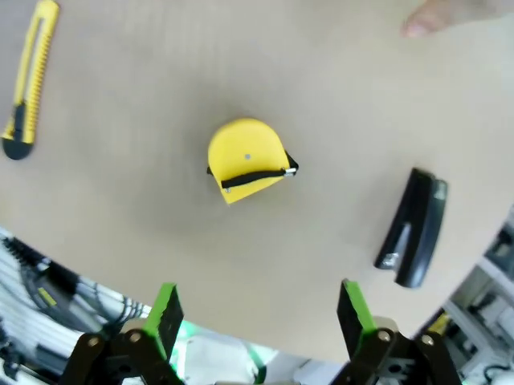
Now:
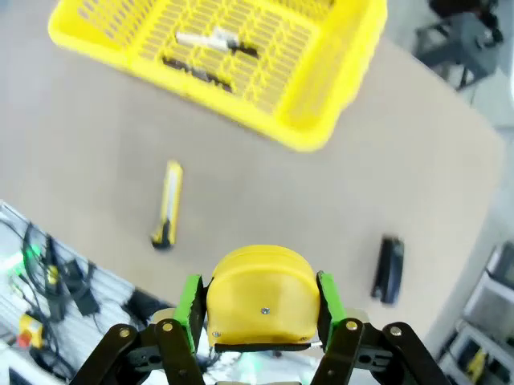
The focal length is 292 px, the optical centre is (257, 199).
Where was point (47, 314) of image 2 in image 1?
out of view
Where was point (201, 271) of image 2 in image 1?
[79, 197]
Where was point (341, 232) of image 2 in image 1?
[348, 145]
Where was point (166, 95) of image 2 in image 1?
out of view
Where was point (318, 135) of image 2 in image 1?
out of view
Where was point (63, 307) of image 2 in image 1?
out of view
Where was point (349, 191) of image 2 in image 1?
[372, 71]
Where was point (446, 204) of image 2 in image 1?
[498, 138]
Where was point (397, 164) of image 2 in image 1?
[450, 53]
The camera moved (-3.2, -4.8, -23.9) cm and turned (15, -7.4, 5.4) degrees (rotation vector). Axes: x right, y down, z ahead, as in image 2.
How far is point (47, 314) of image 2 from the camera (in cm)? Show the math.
Same point in image 1: out of view, so can't triangulate
Depth by eye ≈ 59.9 cm
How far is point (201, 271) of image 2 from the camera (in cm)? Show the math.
Same point in image 1: (79, 197)
Lens distortion: too large to triangulate
Depth by eye ≈ 48.0 cm
